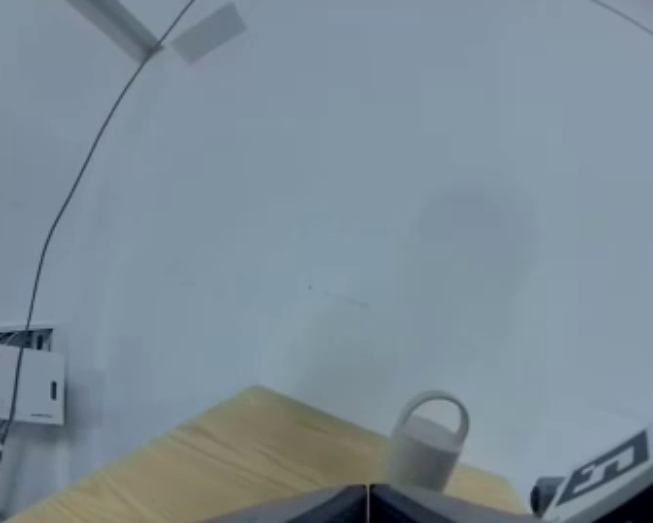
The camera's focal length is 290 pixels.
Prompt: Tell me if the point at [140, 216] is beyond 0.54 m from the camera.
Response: yep

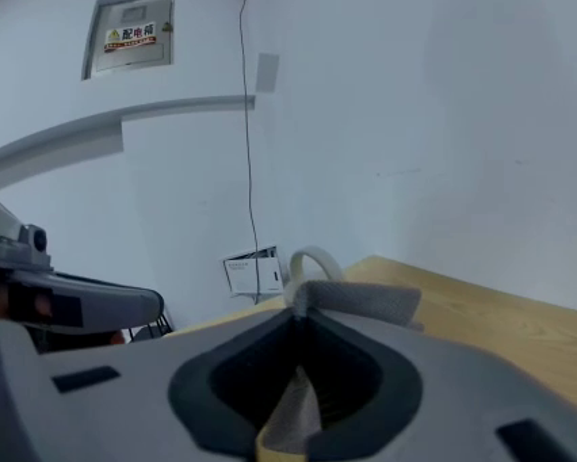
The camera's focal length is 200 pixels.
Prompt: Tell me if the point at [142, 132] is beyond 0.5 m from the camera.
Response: yep

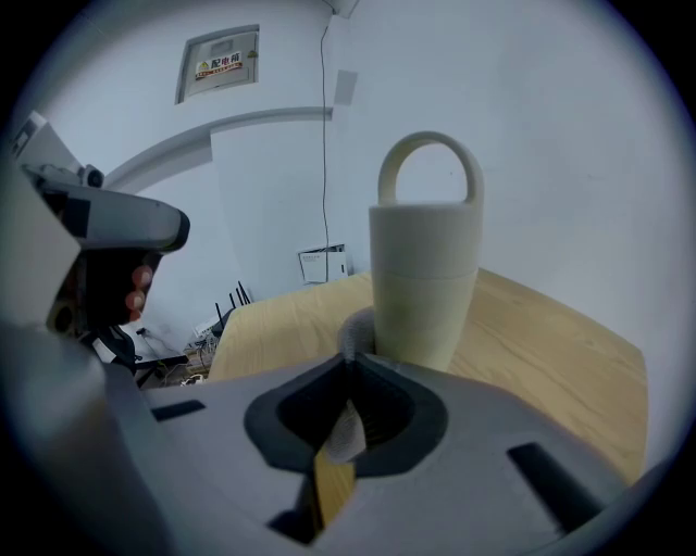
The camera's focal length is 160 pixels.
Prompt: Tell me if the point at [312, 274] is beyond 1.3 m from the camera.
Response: nope

